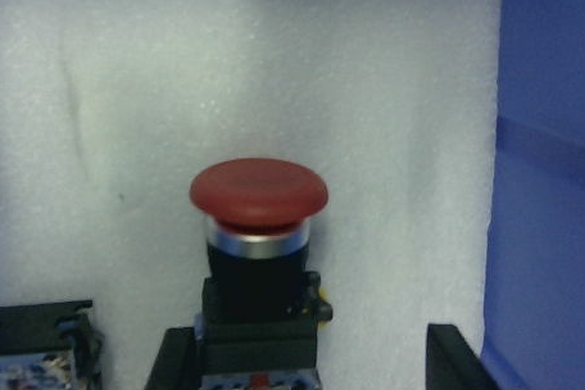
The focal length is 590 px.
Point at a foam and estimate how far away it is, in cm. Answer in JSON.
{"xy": [95, 86], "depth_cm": 18.4}
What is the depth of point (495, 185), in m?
0.199
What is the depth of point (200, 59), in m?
0.186
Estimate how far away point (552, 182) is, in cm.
16.8
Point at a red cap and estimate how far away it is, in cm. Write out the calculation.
Location: (252, 193)
Endpoints: (190, 188), (325, 199)
Size in pixels = sqrt((325 - 190)^2 + (199 - 188)^2) = 135 px
Physical size: about 4.0 cm
Distance from the camera = focal length * physical size / size in pixels = 590 * 4.0 / 135 = 17.5 cm
